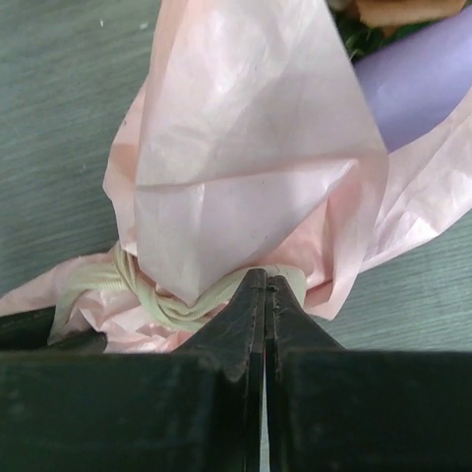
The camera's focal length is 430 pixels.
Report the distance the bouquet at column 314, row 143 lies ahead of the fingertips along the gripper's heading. 0.018 m
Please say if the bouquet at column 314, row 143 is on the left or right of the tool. right
